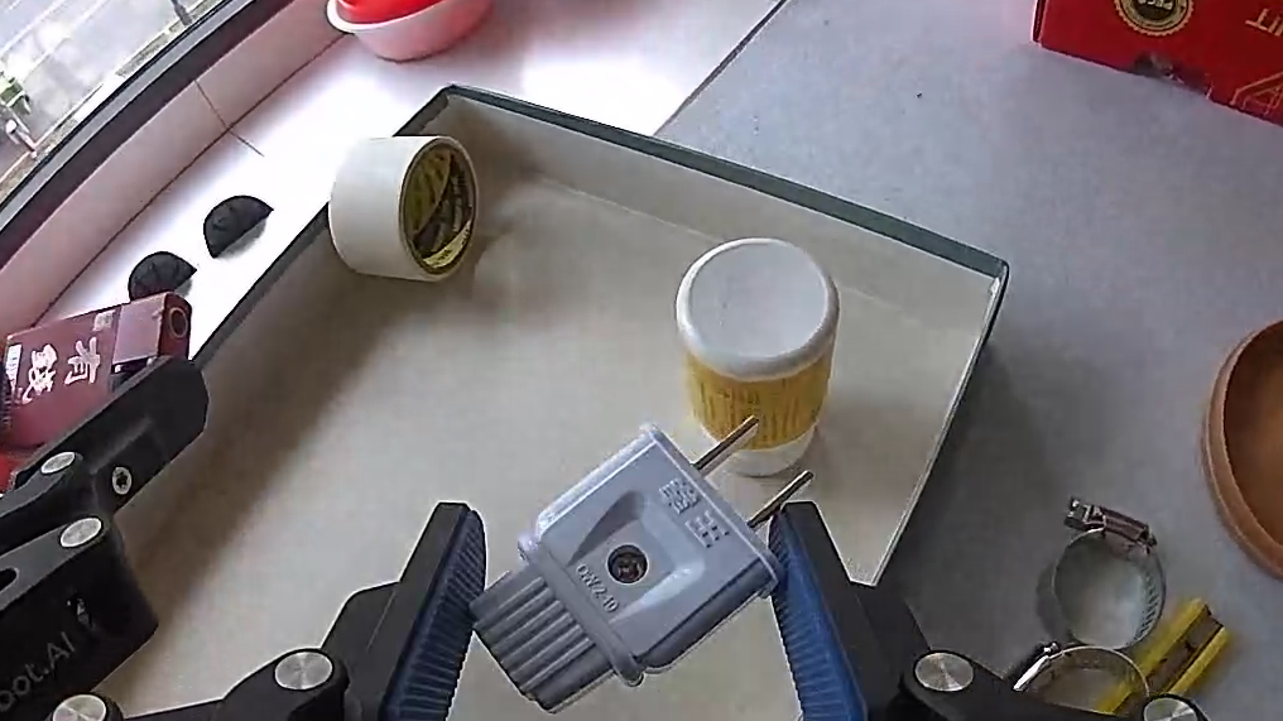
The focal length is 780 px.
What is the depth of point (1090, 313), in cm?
21.9
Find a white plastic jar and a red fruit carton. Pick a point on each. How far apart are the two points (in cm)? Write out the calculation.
White plastic jar: at (755, 306), depth ≈ 16.2 cm
Red fruit carton: at (1267, 32), depth ≈ 21.8 cm
Offset across the image ≈ 25.7 cm
Depth offset = 21.8 - 16.2 = 5.6 cm
Distance = √(offset across the image² + depth offset²) = √(25.7² + 5.6²) = 26.3 cm
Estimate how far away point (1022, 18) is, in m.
0.303
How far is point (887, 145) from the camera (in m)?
0.271
